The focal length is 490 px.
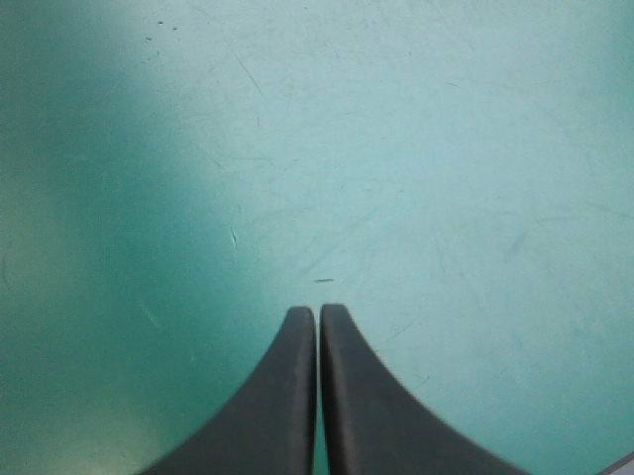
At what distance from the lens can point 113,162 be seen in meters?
0.27

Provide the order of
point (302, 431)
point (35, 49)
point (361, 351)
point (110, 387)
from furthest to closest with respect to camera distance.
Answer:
1. point (35, 49)
2. point (110, 387)
3. point (361, 351)
4. point (302, 431)

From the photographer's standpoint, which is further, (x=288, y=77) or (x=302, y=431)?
(x=288, y=77)

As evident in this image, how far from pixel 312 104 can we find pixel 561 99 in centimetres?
14.0

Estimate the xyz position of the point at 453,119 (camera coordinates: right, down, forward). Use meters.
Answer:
(0.078, -0.053, 0.275)

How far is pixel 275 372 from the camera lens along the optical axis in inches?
3.37

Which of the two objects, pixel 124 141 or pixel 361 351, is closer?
pixel 361 351

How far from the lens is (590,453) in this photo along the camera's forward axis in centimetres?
21.7

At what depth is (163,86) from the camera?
0.935ft

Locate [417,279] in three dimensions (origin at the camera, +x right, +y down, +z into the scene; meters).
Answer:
(0.052, 0.033, 0.245)

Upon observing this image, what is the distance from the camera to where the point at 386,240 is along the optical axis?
252mm

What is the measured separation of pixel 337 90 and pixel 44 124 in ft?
0.55

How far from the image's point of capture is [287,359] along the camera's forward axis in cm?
9.0

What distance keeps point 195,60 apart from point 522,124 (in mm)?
191

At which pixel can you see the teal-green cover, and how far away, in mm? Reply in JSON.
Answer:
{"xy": [396, 148], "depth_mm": 269}

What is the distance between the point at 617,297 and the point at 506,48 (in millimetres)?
151

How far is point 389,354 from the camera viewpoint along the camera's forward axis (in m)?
0.23

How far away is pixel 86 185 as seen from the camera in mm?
264
